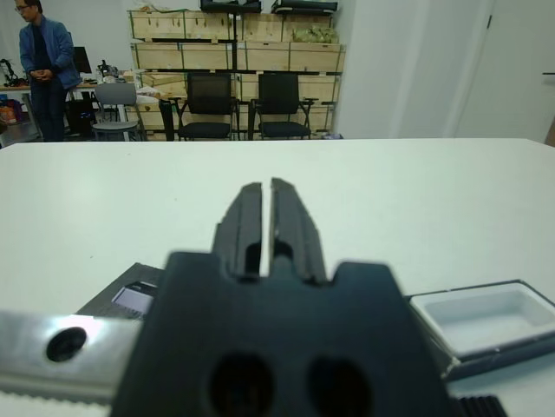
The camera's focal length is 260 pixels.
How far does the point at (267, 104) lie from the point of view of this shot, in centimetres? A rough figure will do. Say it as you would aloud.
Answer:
two hundred thirty-six centimetres
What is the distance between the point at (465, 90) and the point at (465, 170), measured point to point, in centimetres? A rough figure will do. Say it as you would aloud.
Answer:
two hundred sixty-seven centimetres
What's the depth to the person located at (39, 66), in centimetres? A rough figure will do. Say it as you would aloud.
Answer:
one hundred ninety-eight centimetres
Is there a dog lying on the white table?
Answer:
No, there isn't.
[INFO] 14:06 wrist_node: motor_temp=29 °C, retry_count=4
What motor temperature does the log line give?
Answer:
The log line gives a motor temperature of 29 °C.
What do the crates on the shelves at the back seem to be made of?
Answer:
Light-coloured wood
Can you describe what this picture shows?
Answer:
A dark gripper points across a white table with a white tray at the right, while chairs, shelves of crates and a person can be seen in the background.
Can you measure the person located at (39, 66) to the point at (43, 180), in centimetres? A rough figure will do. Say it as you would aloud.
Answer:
two hundred forty-one centimetres
